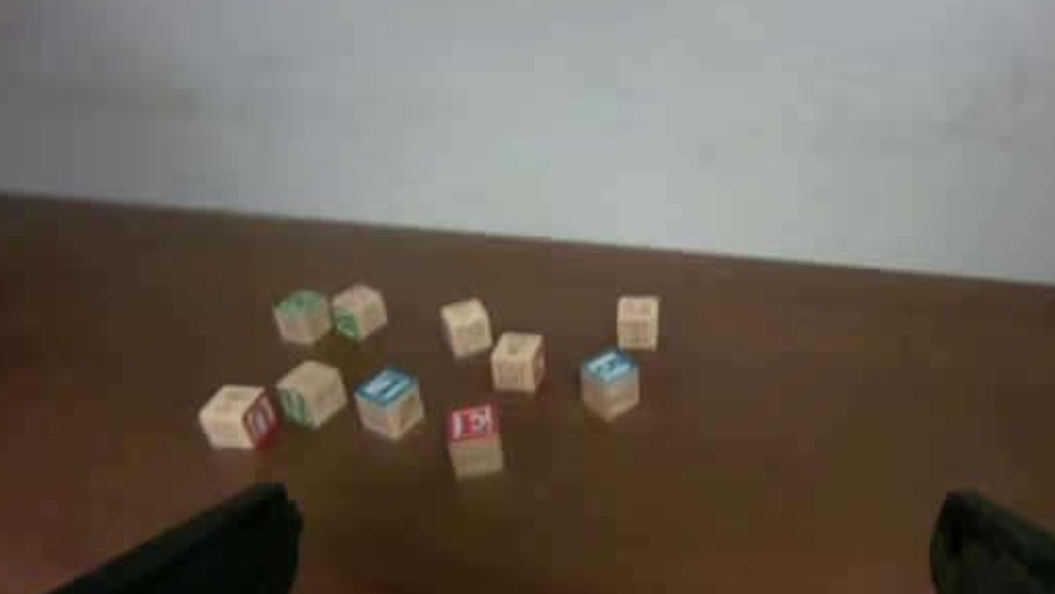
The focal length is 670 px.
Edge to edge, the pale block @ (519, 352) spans 0.036m.
